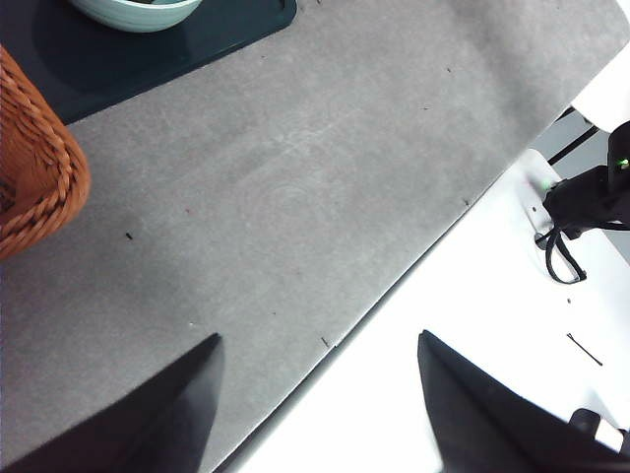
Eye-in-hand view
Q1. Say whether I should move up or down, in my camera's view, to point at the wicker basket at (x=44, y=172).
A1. Up.

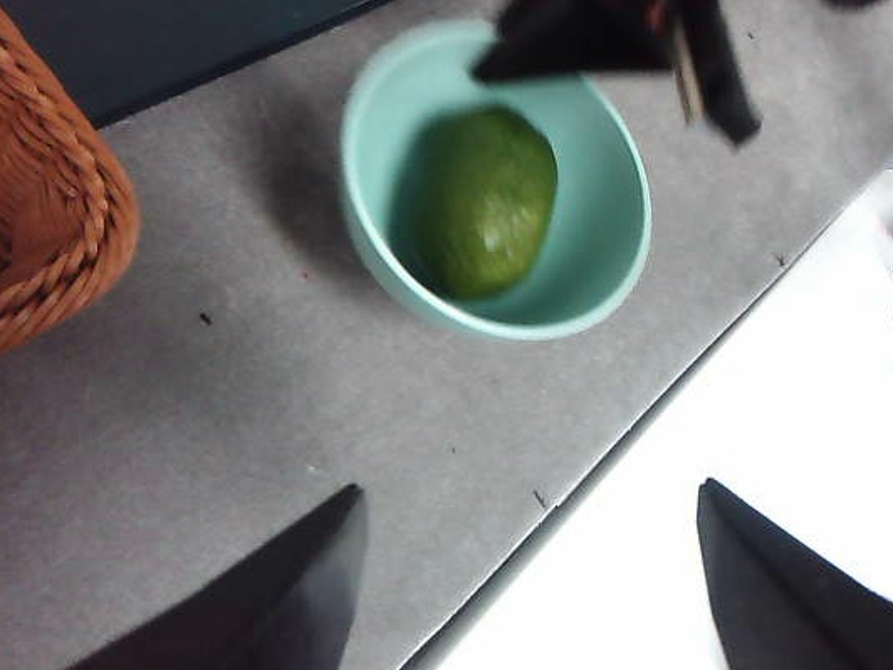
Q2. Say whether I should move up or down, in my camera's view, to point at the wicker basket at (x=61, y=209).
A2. Up.

